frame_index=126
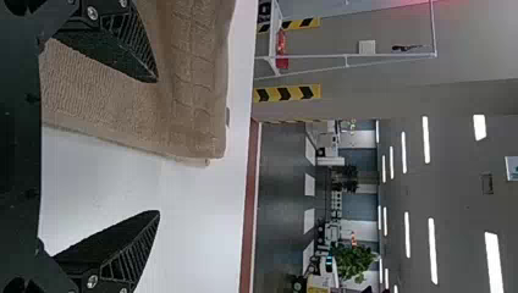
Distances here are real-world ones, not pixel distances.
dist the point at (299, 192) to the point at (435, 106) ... 13.0 ft
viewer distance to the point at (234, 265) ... 1.6 ft
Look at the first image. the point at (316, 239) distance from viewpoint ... 29.0 ft
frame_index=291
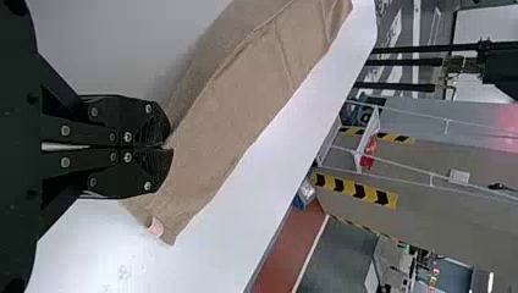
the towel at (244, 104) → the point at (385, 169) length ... 7.2 ft
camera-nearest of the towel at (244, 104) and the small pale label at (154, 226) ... The small pale label
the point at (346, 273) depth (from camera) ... 14.5 ft
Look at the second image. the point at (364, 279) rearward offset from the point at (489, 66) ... 12.8 ft
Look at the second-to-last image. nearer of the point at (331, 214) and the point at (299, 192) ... The point at (299, 192)
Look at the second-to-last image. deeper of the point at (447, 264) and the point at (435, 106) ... The point at (447, 264)
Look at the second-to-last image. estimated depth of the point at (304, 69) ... 7.1 ft
